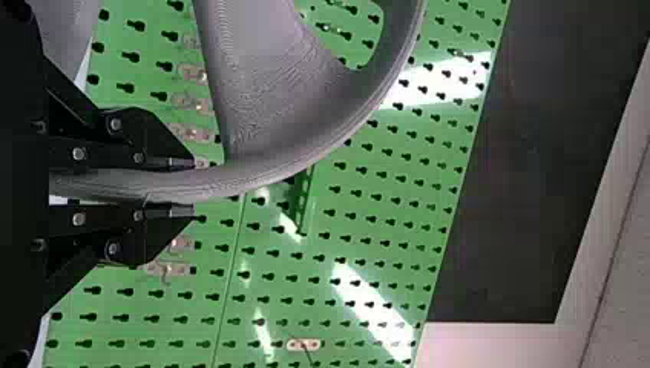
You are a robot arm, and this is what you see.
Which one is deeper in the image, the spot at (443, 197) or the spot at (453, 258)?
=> The spot at (453, 258).
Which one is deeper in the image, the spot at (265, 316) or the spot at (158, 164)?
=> The spot at (265, 316).
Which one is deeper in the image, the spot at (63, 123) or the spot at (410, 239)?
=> The spot at (410, 239).
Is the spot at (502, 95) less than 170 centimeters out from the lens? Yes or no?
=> Yes.
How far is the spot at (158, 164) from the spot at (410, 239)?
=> 69.9 centimeters.
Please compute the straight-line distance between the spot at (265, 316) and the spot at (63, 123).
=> 63.7 centimeters.
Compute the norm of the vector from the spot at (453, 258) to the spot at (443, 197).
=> 23.2 centimeters.
